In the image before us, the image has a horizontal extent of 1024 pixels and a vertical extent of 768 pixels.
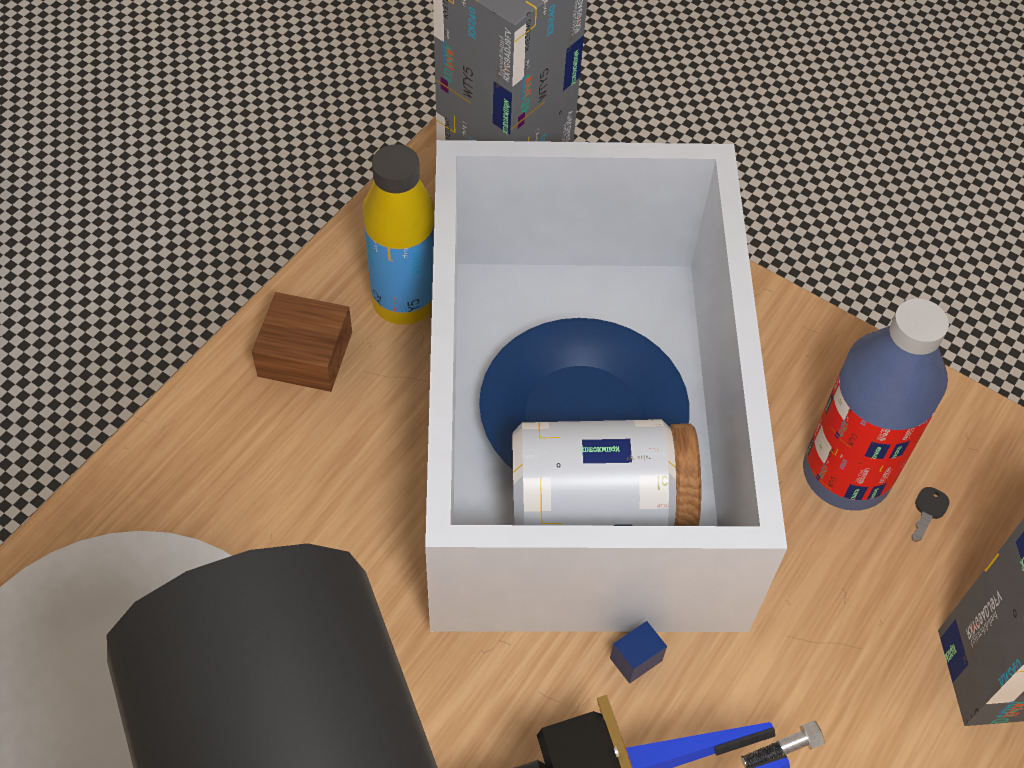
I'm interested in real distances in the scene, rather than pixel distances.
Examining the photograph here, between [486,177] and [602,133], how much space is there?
54.71 inches

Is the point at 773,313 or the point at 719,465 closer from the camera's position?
the point at 719,465

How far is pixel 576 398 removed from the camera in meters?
0.929

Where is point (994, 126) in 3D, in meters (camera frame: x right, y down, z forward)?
(0.823, -0.439, 2.300)

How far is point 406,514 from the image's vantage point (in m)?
0.885

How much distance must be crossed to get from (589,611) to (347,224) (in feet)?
1.203

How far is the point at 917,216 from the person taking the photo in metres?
2.187

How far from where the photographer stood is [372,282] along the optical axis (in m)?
0.944

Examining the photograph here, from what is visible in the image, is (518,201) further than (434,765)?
Yes

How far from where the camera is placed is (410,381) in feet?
3.087

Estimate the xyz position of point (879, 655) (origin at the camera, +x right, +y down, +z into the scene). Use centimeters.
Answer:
(22.9, 16.9, 84.2)

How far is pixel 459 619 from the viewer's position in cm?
82.6

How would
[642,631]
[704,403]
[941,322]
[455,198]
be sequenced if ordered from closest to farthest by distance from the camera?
[941,322]
[642,631]
[455,198]
[704,403]

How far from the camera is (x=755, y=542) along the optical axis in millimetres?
748

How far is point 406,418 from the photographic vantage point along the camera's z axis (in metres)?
0.924

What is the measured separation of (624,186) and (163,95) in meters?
1.554

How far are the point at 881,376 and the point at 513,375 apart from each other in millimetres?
257
